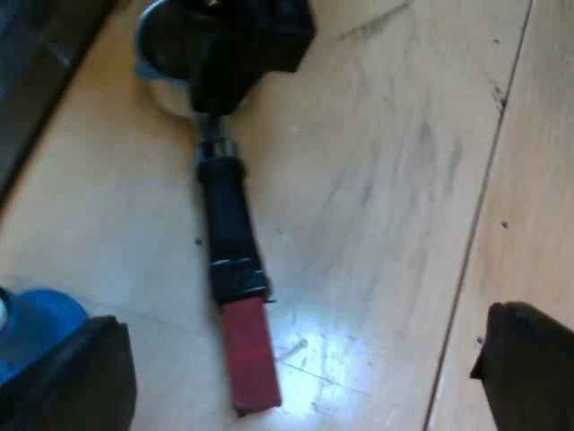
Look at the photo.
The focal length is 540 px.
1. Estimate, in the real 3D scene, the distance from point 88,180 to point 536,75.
Approx. 0.285 metres
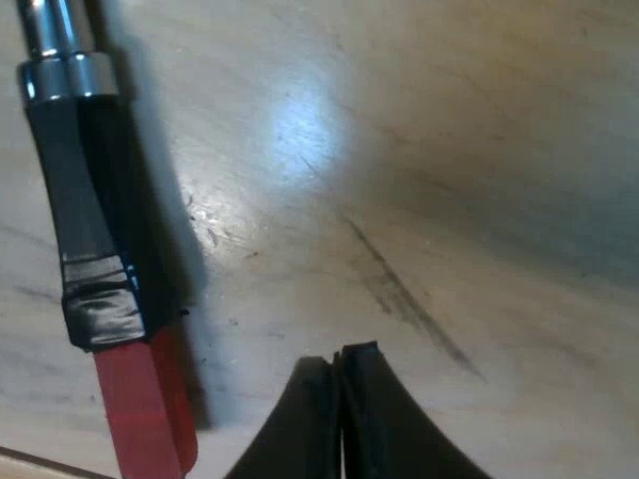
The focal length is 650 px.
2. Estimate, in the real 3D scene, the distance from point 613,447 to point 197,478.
Approx. 0.140 metres
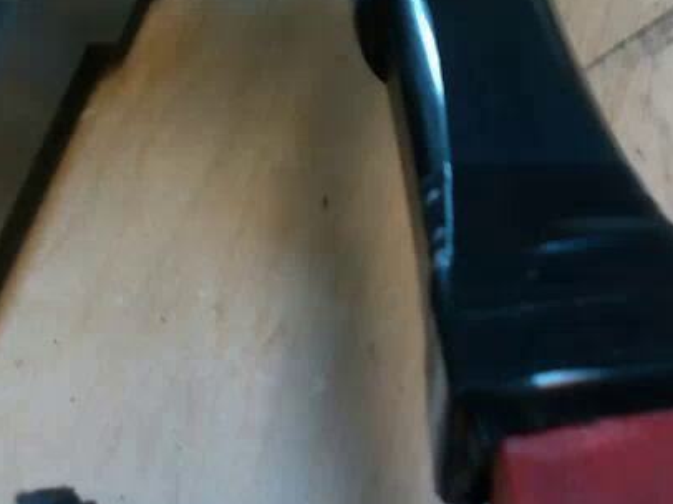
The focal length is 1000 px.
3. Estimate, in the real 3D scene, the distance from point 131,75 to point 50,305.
Approx. 0.081 metres
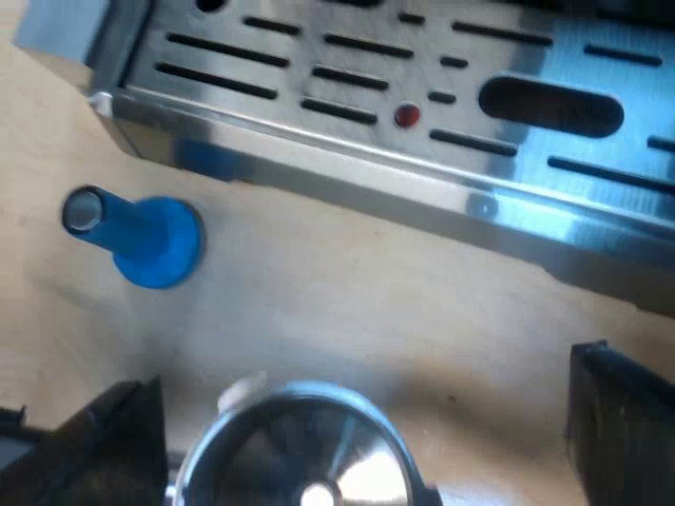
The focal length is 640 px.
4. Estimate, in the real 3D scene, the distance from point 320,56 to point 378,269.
Approx. 0.106 metres
